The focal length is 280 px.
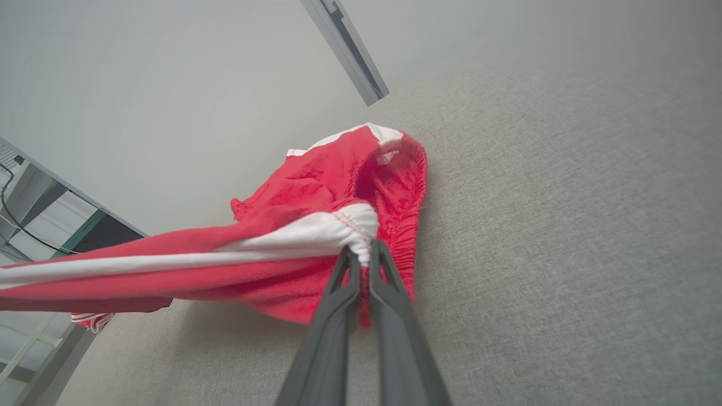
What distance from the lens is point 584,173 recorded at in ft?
0.513

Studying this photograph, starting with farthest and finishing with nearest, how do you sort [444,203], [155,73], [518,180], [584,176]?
[155,73]
[444,203]
[518,180]
[584,176]

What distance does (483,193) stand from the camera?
7.38 inches

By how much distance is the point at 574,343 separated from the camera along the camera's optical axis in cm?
11.4

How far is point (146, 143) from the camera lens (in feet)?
2.073

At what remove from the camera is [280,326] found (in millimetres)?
209

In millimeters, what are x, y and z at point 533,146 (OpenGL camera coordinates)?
(121, 54, -190)

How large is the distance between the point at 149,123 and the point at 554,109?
74.2 centimetres

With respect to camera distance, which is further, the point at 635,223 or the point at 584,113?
the point at 584,113

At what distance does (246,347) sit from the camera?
215mm

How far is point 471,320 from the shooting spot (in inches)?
5.56

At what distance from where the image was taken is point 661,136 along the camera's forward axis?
5.64 inches

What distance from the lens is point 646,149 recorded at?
5.67 inches

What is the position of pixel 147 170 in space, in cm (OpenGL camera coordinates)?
(-53.3, 13.6, -68.1)

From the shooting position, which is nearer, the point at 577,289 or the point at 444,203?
the point at 577,289

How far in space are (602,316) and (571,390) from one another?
0.034 m

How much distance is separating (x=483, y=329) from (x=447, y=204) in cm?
9.1

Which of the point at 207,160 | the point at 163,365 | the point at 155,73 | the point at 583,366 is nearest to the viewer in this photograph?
the point at 583,366

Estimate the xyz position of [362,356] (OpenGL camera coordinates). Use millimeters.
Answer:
(1, -76, -159)

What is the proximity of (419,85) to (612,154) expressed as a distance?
0.298 m

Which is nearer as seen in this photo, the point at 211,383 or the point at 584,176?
the point at 584,176

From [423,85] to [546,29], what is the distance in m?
0.153

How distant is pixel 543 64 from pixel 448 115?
9.9cm
